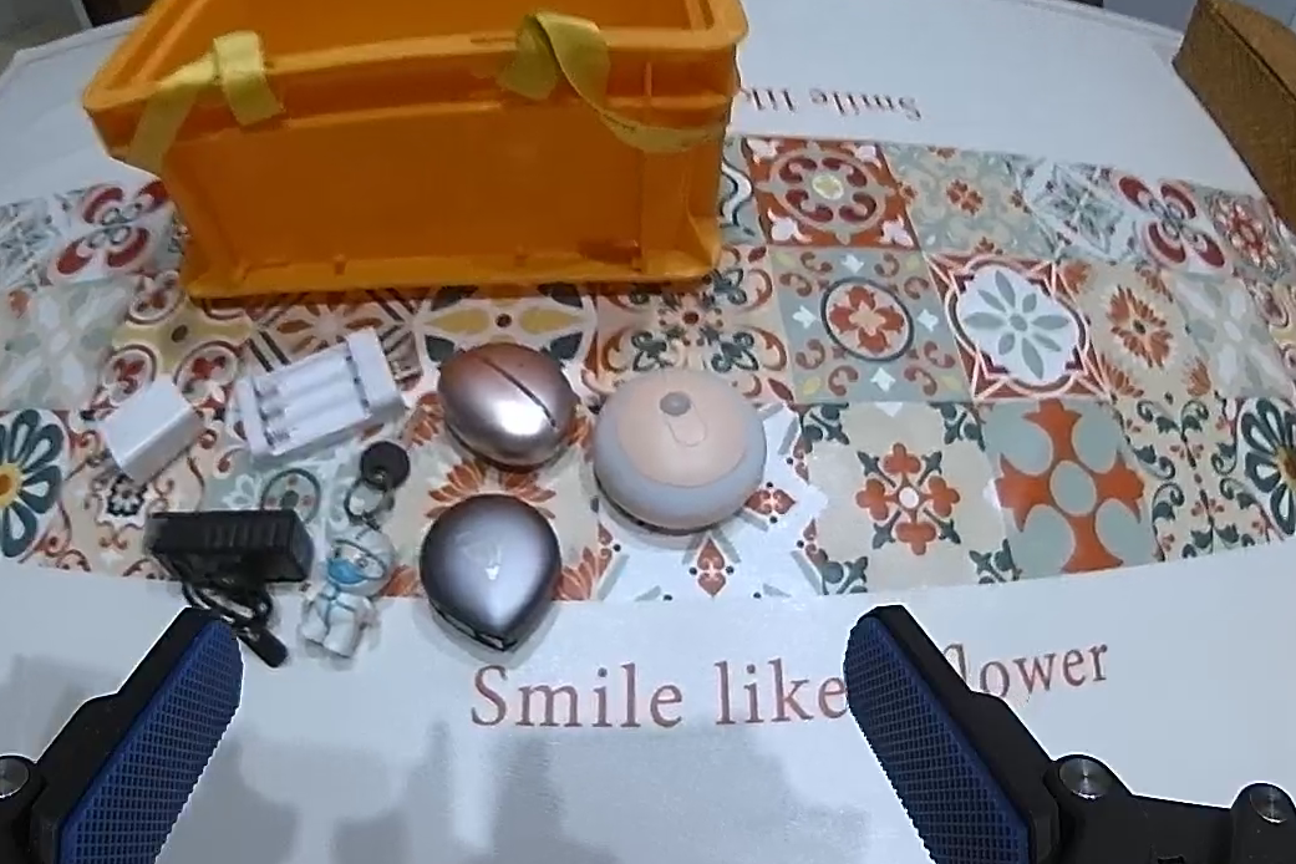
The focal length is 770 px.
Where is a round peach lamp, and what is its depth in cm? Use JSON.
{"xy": [681, 455], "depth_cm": 29.7}
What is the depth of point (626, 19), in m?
0.43
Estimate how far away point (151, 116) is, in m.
0.29
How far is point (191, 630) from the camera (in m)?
0.10
